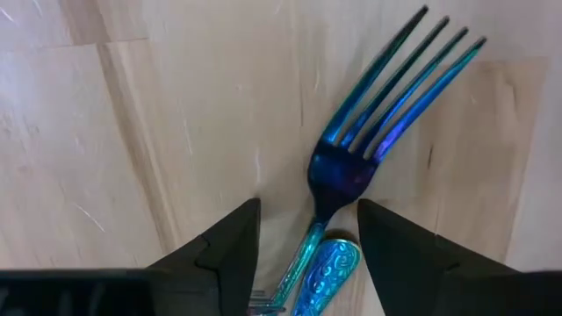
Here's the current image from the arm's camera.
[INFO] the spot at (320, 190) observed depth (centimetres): 10
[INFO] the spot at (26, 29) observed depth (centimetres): 8
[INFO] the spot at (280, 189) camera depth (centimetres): 10
